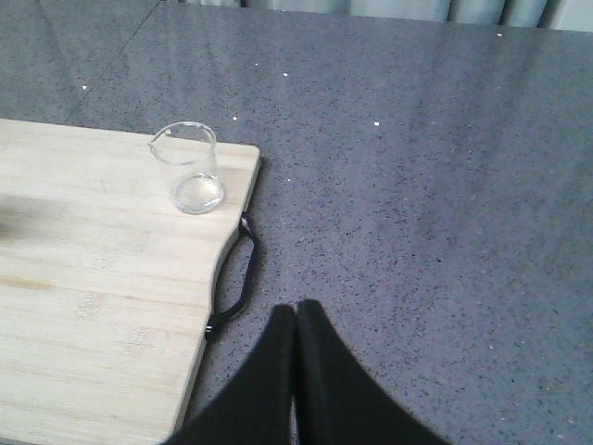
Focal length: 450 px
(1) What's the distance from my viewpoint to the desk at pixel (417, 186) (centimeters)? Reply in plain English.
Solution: The desk at pixel (417, 186) sits 42.5 cm from the camera.
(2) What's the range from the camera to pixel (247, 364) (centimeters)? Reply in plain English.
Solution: The estimated depth of pixel (247, 364) from the camera is 8.5 cm.
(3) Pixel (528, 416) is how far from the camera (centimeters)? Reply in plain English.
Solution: Pixel (528, 416) is at a depth of 28.9 cm.
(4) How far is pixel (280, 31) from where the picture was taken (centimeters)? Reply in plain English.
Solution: In camera coordinates, pixel (280, 31) has a depth of 61.9 cm.
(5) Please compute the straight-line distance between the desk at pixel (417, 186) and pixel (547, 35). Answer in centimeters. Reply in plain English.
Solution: The Euclidean distance from the desk at pixel (417, 186) to pixel (547, 35) measures 36.6 cm.
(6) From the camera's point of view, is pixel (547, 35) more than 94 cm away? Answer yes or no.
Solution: no
